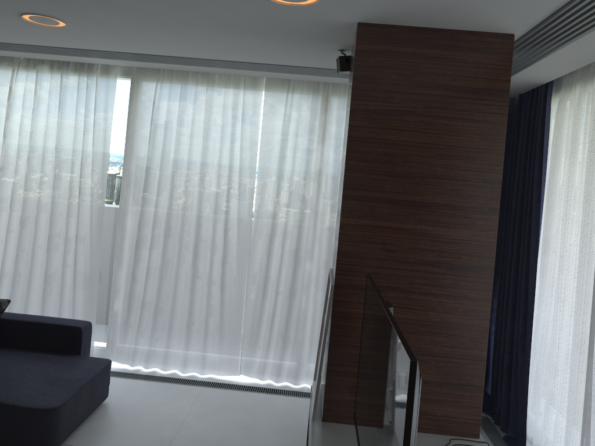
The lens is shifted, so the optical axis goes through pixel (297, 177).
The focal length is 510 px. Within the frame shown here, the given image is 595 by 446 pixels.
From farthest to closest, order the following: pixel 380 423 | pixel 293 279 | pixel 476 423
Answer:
pixel 293 279 > pixel 476 423 > pixel 380 423

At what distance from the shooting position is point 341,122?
427 cm

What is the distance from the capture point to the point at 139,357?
14.4 feet

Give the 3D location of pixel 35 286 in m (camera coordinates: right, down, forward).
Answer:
(-2.28, 0.95, 4.47)

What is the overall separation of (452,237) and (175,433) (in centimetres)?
222

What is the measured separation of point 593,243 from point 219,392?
9.43 feet

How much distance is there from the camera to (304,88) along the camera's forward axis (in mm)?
4333

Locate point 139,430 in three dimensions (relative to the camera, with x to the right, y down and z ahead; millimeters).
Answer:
(-1031, 1652, 3343)

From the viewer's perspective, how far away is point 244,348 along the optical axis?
433 cm

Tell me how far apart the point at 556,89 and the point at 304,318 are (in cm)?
263

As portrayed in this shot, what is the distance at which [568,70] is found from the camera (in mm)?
3202

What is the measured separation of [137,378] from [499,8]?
3.75 metres

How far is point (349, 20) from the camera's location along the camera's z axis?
2618 millimetres

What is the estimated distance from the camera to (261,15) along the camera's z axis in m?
2.66

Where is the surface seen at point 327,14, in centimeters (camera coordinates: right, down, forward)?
(15, -81, 256)

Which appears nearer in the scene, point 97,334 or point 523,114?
point 523,114

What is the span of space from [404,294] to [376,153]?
73cm

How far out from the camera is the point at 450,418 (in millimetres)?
2583

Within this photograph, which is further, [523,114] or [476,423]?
[523,114]

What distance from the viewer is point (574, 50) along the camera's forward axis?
9.13ft

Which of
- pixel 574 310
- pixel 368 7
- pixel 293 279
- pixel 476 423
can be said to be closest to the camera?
pixel 368 7

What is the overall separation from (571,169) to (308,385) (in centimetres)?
267

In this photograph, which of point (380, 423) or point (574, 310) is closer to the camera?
point (380, 423)
